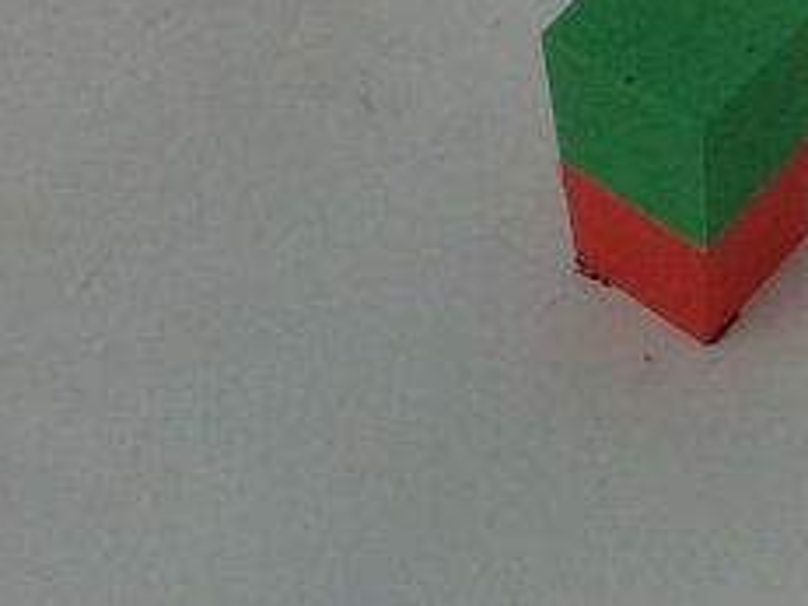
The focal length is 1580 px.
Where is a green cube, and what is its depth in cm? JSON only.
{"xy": [683, 43], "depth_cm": 37.7}
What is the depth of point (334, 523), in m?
0.452
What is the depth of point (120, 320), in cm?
49.2
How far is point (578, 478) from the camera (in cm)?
44.7
